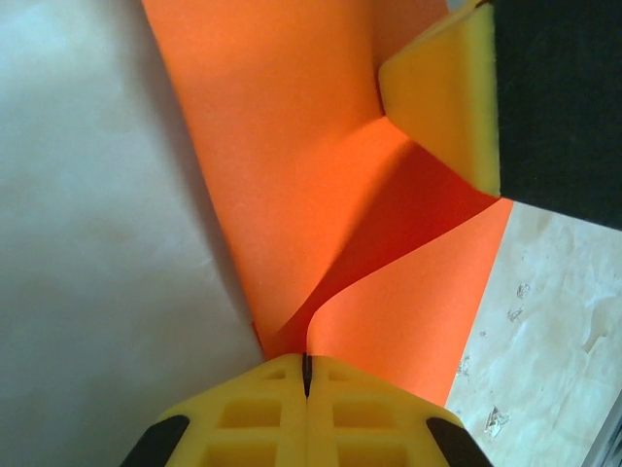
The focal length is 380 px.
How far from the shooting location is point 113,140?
0.068 meters

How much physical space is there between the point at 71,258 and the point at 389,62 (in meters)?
0.078

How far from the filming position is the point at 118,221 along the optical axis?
0.229 ft

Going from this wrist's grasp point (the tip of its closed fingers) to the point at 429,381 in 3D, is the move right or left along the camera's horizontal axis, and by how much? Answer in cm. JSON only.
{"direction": "right", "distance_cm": 3.9}

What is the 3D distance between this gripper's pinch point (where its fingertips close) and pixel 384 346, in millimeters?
26

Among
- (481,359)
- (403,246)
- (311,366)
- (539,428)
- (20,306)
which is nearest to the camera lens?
(20,306)

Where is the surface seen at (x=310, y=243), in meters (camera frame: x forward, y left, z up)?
(0.092, -0.001, -0.002)

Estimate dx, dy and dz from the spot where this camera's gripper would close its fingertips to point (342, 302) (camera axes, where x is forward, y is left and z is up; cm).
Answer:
(0.5, -0.9, 1.7)

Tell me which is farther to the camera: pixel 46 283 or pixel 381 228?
pixel 381 228

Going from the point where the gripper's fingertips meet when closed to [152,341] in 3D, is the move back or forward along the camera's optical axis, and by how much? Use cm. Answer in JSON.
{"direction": "back", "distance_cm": 1.8}

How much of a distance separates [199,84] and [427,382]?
0.108m

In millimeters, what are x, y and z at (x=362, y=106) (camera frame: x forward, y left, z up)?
(95, -15, 32)

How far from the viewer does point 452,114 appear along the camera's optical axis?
75mm

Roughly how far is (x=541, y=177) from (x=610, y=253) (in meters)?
0.197

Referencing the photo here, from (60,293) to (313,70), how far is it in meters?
0.067

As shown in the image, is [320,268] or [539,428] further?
[539,428]

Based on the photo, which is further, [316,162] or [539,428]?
[539,428]

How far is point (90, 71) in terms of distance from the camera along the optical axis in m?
0.065

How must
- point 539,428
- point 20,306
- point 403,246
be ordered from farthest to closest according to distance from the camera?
point 539,428 → point 403,246 → point 20,306

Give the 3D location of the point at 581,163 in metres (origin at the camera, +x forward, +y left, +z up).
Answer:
(0.065, -0.048, 0.012)

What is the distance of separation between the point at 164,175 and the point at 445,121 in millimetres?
57

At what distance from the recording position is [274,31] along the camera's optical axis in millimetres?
77

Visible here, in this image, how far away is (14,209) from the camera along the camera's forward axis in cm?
6.1

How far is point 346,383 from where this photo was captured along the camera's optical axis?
0.249ft

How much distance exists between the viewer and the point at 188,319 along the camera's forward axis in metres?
0.079

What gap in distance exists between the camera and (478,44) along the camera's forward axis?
6.3 centimetres

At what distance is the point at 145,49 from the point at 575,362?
0.242 meters
